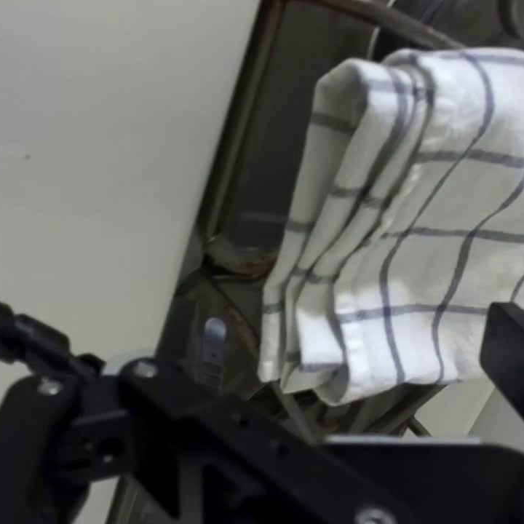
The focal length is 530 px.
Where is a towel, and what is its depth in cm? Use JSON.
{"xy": [482, 218], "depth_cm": 22.4}
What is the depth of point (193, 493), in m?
0.099
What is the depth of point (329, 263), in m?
0.202
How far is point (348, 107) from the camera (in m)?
0.175
